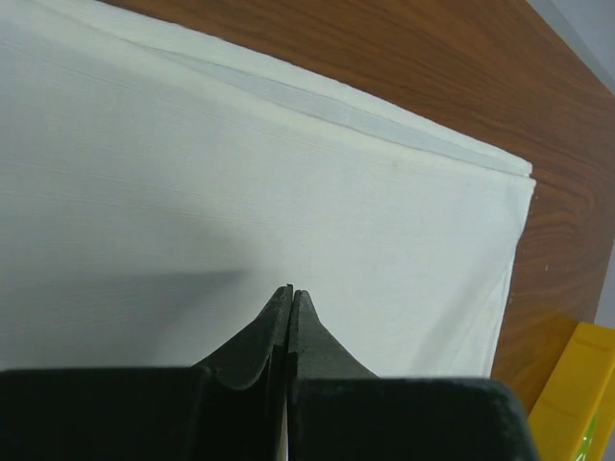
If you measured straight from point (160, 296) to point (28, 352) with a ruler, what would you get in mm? 43 mm
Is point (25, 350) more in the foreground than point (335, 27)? Yes
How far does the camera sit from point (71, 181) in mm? 115 mm
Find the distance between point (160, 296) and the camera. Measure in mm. 141 mm
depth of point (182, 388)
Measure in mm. 33 mm
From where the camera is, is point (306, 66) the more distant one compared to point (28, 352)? Yes
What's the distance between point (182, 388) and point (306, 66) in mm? 158 mm
